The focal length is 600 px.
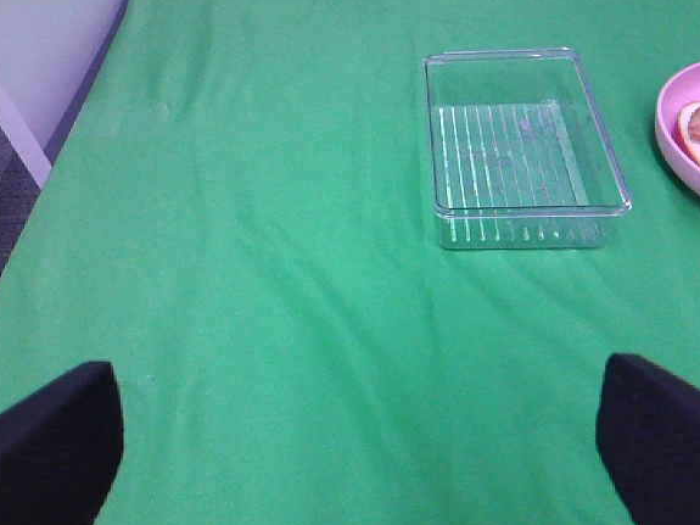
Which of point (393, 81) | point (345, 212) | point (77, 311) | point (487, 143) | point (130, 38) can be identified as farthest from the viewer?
point (130, 38)

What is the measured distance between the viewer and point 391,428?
37.0 cm

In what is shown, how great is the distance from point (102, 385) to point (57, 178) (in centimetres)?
47.1

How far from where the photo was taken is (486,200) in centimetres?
48.0

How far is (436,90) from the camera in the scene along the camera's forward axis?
0.552 metres

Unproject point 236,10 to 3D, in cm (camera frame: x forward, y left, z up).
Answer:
(68.2, 12.9, 28.8)

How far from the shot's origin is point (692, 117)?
0.488m

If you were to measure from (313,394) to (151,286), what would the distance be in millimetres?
152

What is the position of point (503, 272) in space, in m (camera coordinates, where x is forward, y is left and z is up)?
(0.437, -0.112, -0.007)

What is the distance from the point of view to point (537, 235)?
17.54 inches

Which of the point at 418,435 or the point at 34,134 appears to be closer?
the point at 418,435

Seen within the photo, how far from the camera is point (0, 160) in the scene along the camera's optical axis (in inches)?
68.70

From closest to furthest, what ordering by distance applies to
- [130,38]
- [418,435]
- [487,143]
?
[418,435] → [487,143] → [130,38]

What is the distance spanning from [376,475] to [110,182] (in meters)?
0.336

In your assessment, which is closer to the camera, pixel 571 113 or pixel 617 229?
pixel 617 229

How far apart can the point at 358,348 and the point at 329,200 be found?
141 millimetres

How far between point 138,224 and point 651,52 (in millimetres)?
513

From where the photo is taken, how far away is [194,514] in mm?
348

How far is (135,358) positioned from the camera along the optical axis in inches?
16.18

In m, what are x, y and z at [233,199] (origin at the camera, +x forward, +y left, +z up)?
(0.498, 0.097, 0.053)

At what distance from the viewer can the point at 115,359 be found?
411mm

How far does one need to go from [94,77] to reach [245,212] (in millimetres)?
291

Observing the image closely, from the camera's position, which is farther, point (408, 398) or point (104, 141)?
point (104, 141)
